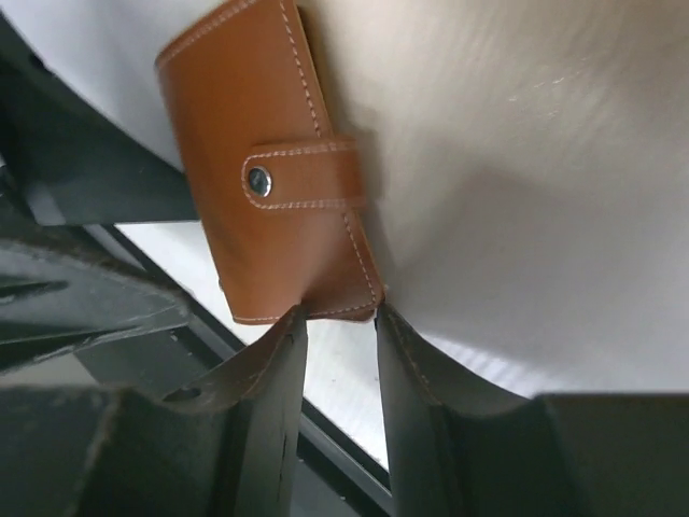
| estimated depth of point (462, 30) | 10.8 cm |
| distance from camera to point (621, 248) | 10.4 cm |
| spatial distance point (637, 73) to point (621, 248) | 4.0 cm |
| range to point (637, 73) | 9.1 cm |
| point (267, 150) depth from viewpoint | 13.8 cm |
